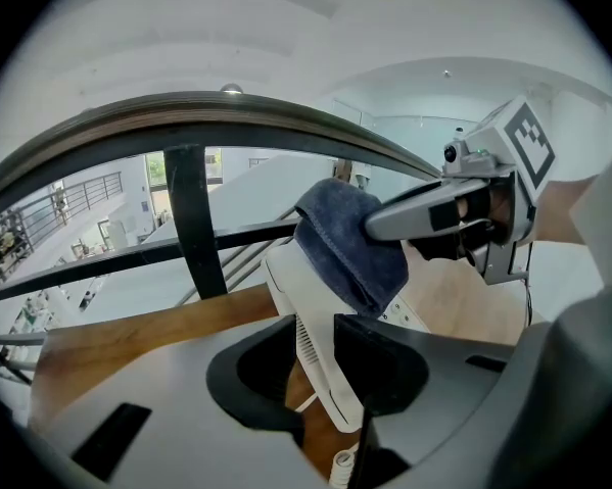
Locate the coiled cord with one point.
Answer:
(341, 475)

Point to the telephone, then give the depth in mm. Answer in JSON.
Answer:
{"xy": [285, 280], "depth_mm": 166}

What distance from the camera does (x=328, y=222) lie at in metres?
0.136

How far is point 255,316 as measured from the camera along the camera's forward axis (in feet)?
0.666

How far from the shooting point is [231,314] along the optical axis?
0.657 ft

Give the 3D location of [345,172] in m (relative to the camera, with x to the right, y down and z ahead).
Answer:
(0.648, -1.203, 2.354)

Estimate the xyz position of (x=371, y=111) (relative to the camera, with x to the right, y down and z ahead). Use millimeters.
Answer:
(1868, -3926, 3457)

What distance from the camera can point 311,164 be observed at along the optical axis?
2101mm

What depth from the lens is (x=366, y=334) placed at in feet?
0.223

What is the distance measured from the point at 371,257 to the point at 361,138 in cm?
28.1

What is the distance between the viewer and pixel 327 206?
13.8 cm

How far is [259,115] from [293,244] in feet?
0.622

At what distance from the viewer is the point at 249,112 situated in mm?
167

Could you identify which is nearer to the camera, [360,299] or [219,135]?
[360,299]

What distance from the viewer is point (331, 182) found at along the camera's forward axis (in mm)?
144

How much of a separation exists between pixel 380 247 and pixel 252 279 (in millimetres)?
2151

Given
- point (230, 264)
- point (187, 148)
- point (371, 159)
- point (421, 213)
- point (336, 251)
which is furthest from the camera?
point (230, 264)

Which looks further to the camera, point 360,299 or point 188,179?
point 188,179

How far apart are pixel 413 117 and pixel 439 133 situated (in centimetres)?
86.9
